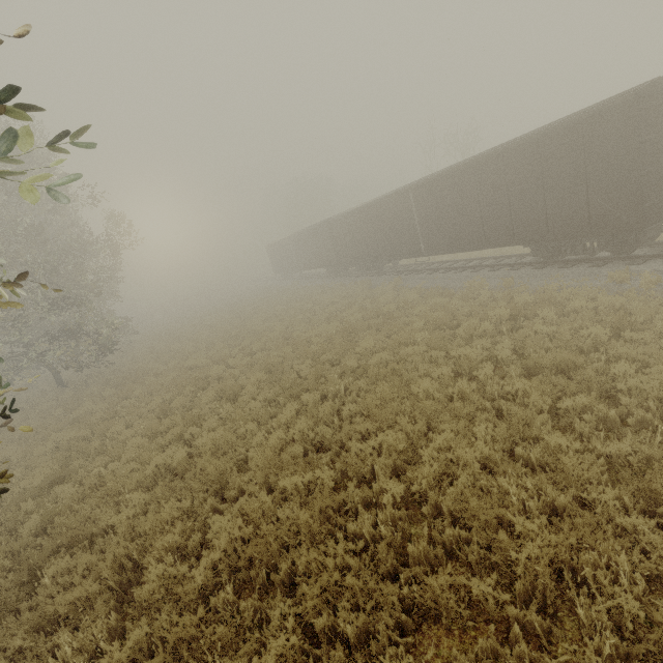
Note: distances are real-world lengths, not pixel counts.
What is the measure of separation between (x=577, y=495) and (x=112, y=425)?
13.0m

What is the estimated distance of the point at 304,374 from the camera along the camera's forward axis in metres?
11.1

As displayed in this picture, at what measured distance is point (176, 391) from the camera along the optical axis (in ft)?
42.0

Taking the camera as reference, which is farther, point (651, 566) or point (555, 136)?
point (555, 136)

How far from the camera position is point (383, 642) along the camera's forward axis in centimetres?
355

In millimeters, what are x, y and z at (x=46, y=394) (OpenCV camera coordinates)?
(-17273, 3793, 20062)

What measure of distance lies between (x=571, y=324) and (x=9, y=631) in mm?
12284

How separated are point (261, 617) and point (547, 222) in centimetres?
1372

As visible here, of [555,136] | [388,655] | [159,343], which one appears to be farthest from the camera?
[159,343]

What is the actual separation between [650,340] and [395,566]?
23.8 ft

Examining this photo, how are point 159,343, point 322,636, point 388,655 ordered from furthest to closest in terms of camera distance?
point 159,343, point 322,636, point 388,655

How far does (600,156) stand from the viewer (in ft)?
32.3

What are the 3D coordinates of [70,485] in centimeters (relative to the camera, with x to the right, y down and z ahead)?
(-671, 396, 854)

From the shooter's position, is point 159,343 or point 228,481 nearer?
point 228,481

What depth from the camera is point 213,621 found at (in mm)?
4281

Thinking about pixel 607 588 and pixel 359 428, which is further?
pixel 359 428

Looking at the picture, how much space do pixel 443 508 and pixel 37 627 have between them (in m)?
6.23

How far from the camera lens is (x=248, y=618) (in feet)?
13.1

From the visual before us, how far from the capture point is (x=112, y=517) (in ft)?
21.6

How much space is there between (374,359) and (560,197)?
8499 millimetres

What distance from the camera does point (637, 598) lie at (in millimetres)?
3297
